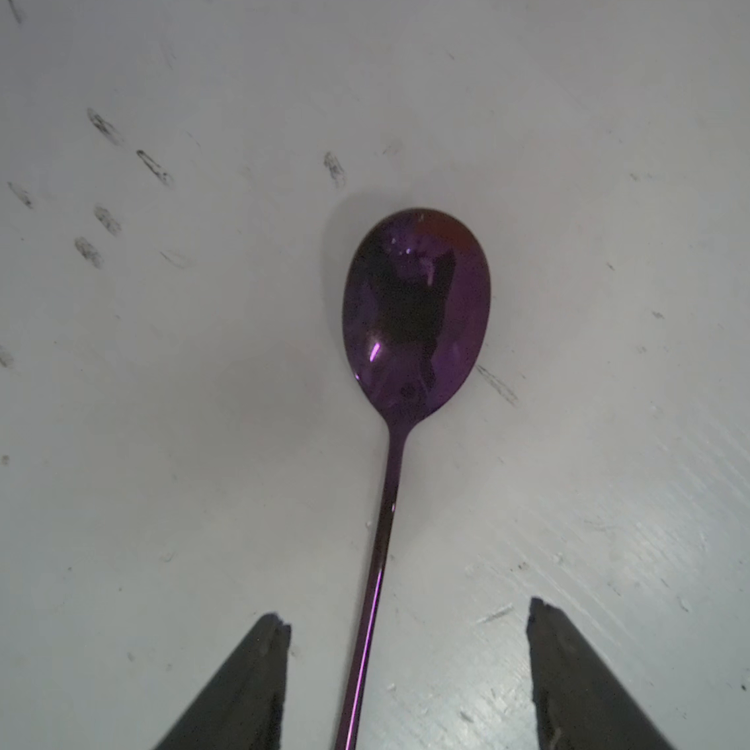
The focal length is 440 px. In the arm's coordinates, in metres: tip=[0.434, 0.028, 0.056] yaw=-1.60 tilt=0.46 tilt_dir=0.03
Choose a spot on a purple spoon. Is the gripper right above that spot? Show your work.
Purple spoon: pixel (416, 288)
Going straight down, the gripper lands at: (390, 547)
Gap right in the picture ≈ 0.007 m
Gap up in the picture ≈ 0.072 m
Picture right, in the arm's axes = (cos(yaw), sin(yaw)) = (cos(-1.60), sin(-1.60)) = (-0.029, -1.000)
Picture up, in the arm's axes = (-sin(yaw), cos(yaw)) = (1.000, -0.029)
Move = gap right * picture right + gap up * picture up = 0.007 * (-0.029, -1.000) + 0.072 * (1.000, -0.029) = (0.072, -0.009) m
Goal = tip + move = (0.434, 0.028) + (0.072, -0.009) = (0.506, 0.019) m
Length of the move = sqrt(0.072^2 + (-0.009)^2) = 0.073 m
Lined up (within 0.02 m)? 0.073 >= 0.02, so no
